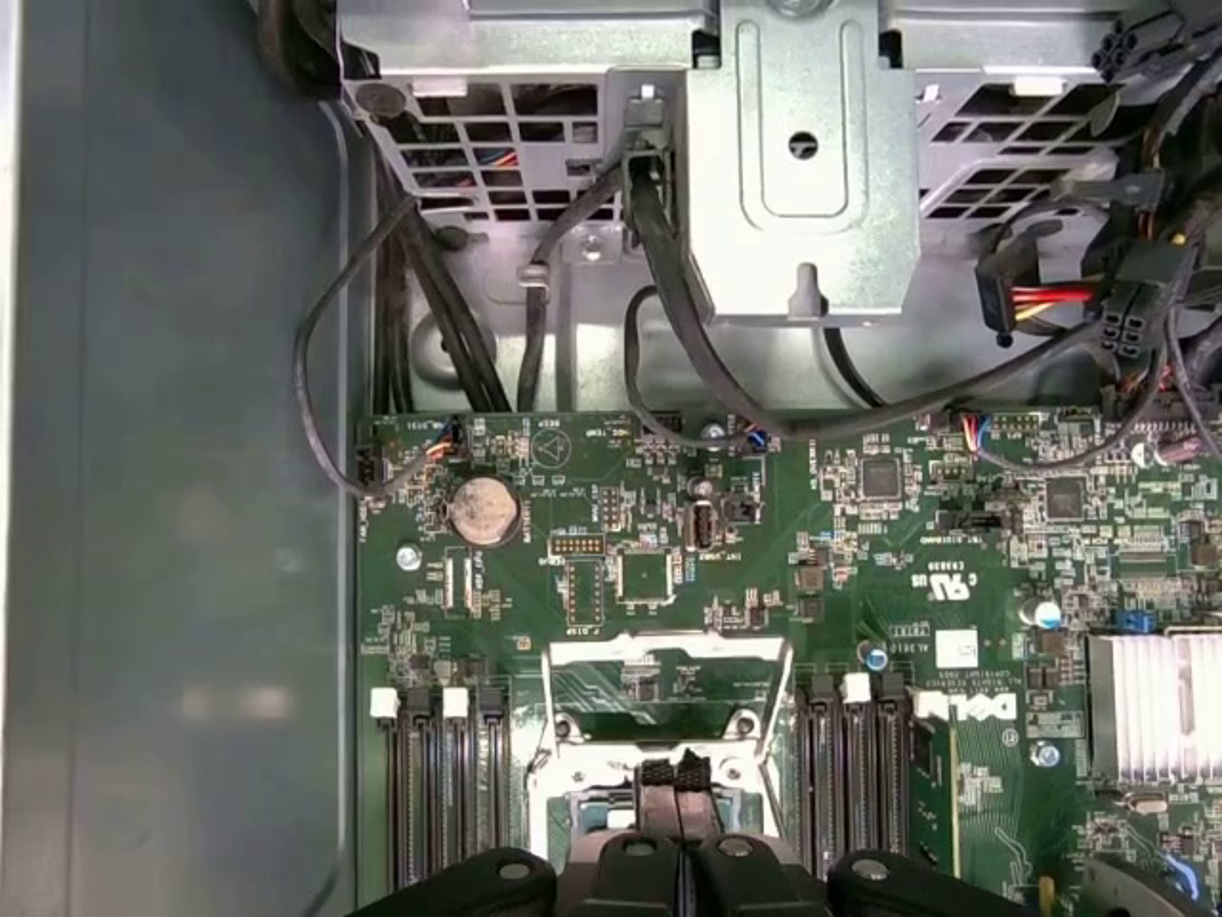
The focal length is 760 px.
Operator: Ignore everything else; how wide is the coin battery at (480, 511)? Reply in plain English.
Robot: Looks like 0.8 inches.
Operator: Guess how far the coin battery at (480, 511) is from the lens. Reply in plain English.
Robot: 8.9 inches or so.
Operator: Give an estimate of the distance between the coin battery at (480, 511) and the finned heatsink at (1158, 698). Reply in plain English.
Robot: Roughly 8.2 inches.
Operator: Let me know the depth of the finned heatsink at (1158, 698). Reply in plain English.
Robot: About 8.7 inches from the camera.
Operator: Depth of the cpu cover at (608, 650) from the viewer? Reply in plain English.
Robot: Roughly 9.1 inches from the viewpoint.
